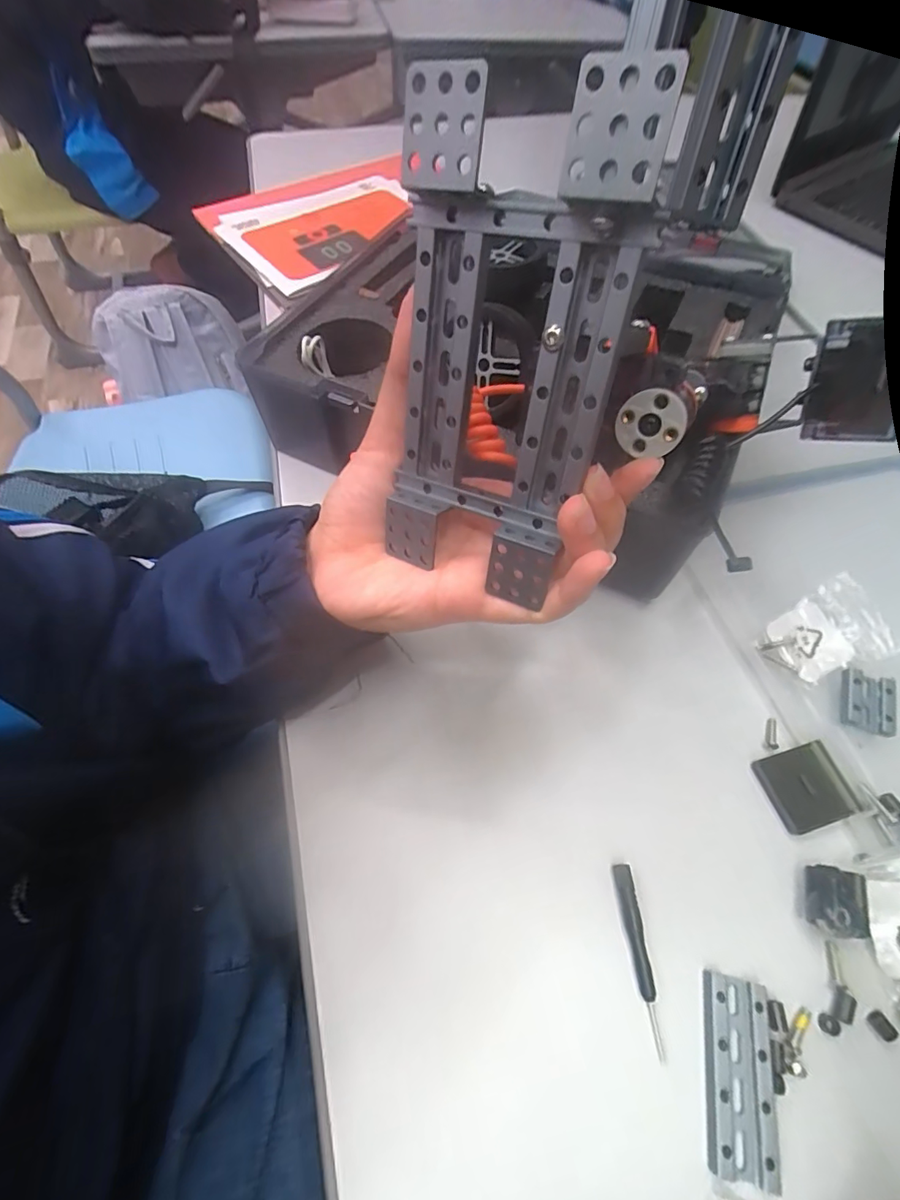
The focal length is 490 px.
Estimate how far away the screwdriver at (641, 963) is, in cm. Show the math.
Opposite edges: (619, 862), (662, 1063)
Real size parallel to the image plane ≈ 9.2 cm
Apparent size = sqrt((662 - 619)^2 + (1063 - 862)^2) = 206 px
Distance from the camera = focal length * real size / apparent size = 490 * 9.2 / 206 = 21.9 cm
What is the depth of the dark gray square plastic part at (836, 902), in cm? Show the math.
Opposite edges: (835, 867), (836, 938)
Real size parallel to the image plane ≈ 3.3 cm
Apparent size = sqrt((836 - 835)^2 + (938 - 867)^2) = 71 px
Distance from the camera = focal length * real size / apparent size = 490 * 3.3 / 71 = 22.8 cm
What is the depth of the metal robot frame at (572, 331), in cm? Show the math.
Opposite edges: (598, 51), (499, 600)
Real size parallel to the image plane ≈ 18.6 cm
Apparent size = sqrt((598 - 499)^2 + (600 - 51)^2) = 558 px
Distance from the camera = focal length * real size / apparent size = 490 * 18.6 / 558 = 16.3 cm
